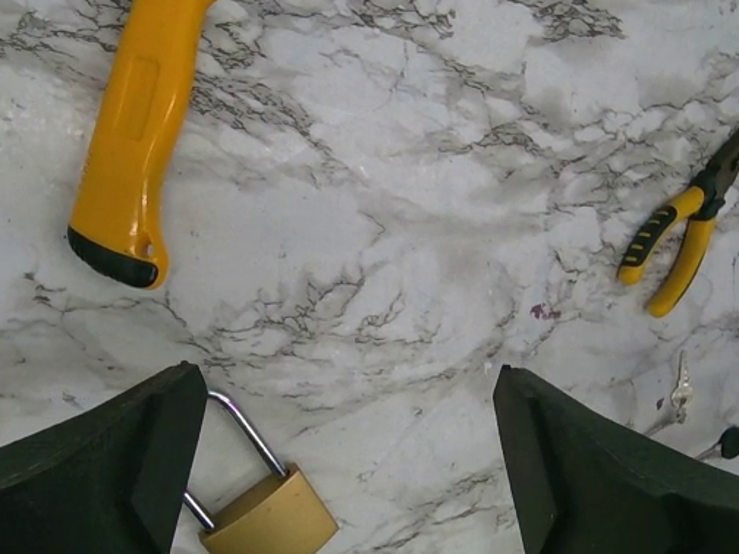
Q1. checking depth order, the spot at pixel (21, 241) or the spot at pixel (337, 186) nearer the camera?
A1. the spot at pixel (21, 241)

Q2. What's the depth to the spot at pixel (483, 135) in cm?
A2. approx. 31 centimeters

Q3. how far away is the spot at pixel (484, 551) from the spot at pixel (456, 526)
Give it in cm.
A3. approx. 3 centimeters

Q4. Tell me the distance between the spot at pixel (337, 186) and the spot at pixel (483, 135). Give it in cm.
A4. approx. 9 centimeters

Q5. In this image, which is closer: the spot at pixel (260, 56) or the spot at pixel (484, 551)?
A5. the spot at pixel (260, 56)

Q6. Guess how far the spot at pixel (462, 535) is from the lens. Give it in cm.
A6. approx. 35 centimeters

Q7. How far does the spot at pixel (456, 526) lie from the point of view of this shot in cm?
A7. approx. 35 centimeters

